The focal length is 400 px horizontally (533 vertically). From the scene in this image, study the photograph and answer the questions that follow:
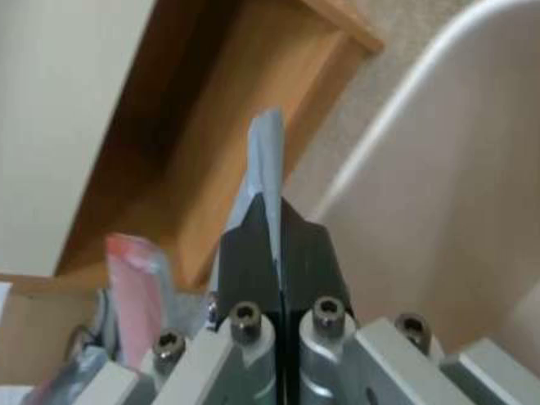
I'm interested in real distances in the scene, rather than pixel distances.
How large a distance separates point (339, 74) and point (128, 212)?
1.208 feet

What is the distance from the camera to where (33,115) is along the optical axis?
1.194 ft

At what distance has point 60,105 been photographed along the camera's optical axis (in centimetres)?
37.1

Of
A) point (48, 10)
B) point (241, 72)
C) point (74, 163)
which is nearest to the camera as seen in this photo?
point (48, 10)

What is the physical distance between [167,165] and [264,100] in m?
0.256

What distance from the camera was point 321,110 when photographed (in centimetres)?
54.2

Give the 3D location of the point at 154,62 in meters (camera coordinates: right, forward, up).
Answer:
(-0.221, 0.735, 0.200)

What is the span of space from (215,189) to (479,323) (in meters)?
0.374

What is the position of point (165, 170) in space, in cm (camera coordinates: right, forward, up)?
(-19.4, 72.5, 4.5)

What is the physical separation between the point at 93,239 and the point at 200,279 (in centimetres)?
17.4

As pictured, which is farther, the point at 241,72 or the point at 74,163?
the point at 241,72

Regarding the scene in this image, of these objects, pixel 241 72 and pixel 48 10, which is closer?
pixel 48 10

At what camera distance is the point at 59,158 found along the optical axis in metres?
0.405

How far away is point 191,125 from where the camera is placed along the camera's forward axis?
682mm

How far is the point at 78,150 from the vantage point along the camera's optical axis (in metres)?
0.410

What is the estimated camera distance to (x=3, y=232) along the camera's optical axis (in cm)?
42.7

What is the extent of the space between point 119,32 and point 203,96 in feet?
1.011

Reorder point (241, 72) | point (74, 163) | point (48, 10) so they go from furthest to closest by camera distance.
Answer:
point (241, 72) > point (74, 163) > point (48, 10)

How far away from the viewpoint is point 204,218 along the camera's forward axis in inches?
24.60

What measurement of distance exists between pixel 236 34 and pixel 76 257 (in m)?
0.341

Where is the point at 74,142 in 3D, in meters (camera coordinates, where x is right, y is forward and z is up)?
(-0.207, 0.403, 0.047)

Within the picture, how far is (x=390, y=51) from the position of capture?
1.615 ft
